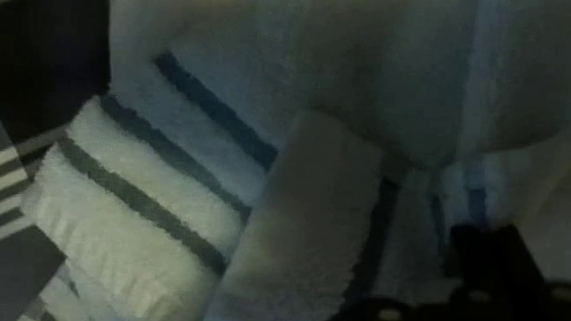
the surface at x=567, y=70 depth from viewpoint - 168 millimeters
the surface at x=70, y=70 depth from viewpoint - 306 millimeters
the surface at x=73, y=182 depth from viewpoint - 220 millimeters
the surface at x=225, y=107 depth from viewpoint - 205 millimeters
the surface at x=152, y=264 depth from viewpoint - 211 millimeters
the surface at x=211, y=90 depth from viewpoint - 207 millimeters
